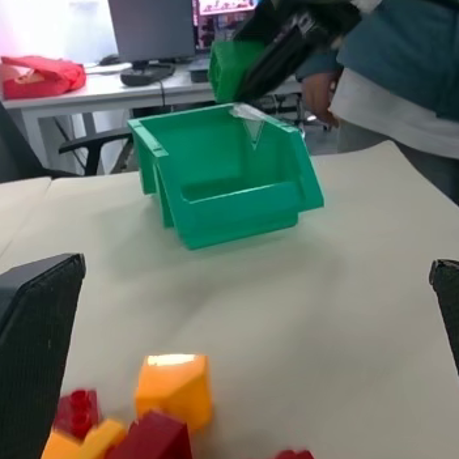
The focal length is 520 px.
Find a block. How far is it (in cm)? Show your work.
Pixel: (241, 66)
Endpoints: (231, 101), (238, 40)
Span in pixels = sqrt((238 - 231)^2 + (101 - 40)^2) = 61 px
Real span: about 4.8 cm
Depth = focal length * real span / span in pixels = 520 * 4.8 / 61 = 40.9 cm
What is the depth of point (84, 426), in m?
0.244
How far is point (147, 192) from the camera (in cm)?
57.5
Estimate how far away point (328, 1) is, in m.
0.320
